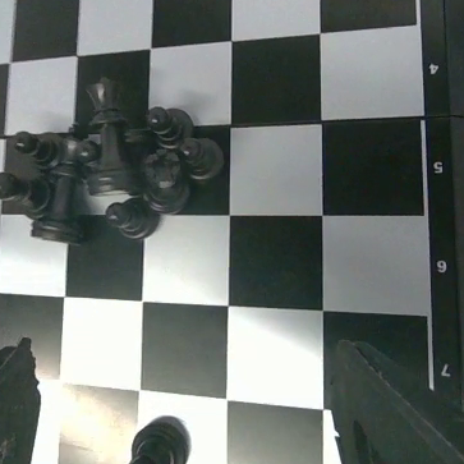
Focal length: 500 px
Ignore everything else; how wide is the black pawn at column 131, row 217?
0.014m
